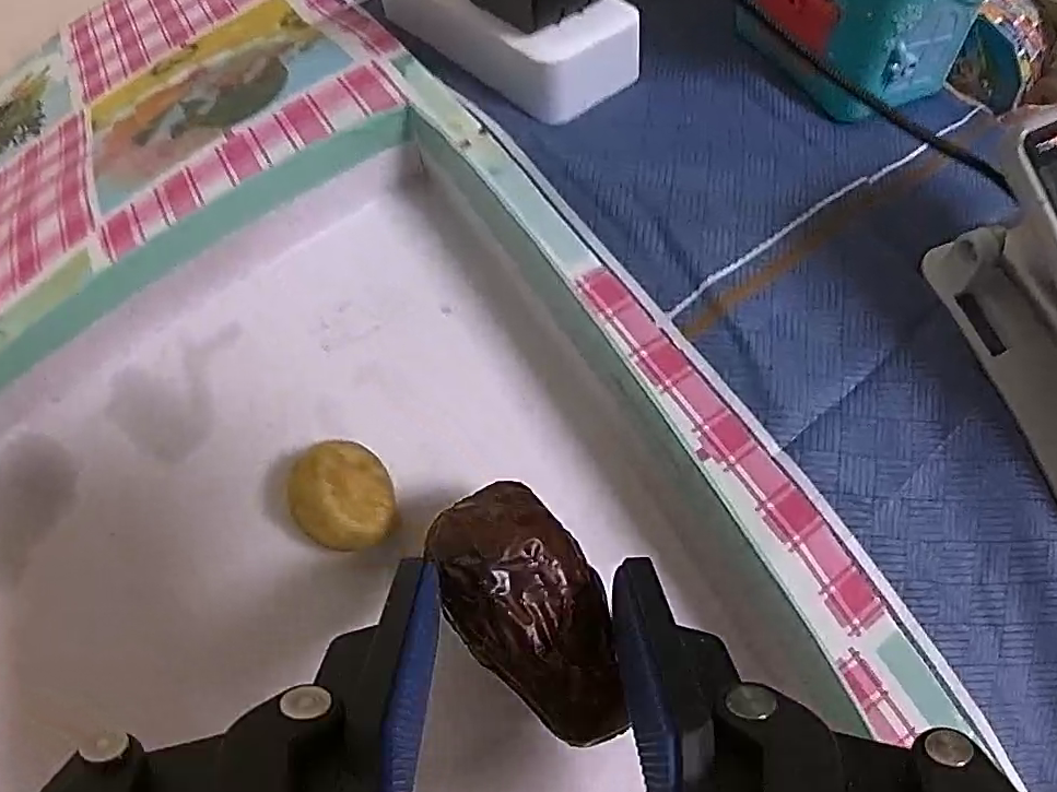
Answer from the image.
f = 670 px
To bring the dark brown wrinkled fruit near (533, 623) horizontally closer to the small yellowish fruit near (342, 494), is moving it rightward in the image the wrong way?
A. no
B. yes
B

If the small yellowish fruit near (342, 494) is the target, which direction of camera turn would worsen the aim, left or right?
A. left
B. right
B

If a function returns true when its first argument is nearer the camera, does `check(the dark brown wrinkled fruit near (533, 623), the charger block near (523, 6))` return true?
A. no
B. yes
B

Assuming they are the same real size, which would fill more of this camera's frame, the dark brown wrinkled fruit near (533, 623) or the charger block near (523, 6)?
A. the dark brown wrinkled fruit
B. the charger block
A

If a printer prints this photo starting from its bottom edge, which of the small yellowish fruit near (342, 494) or the dark brown wrinkled fruit near (533, 623) gets printed first?
A. the small yellowish fruit
B. the dark brown wrinkled fruit
B

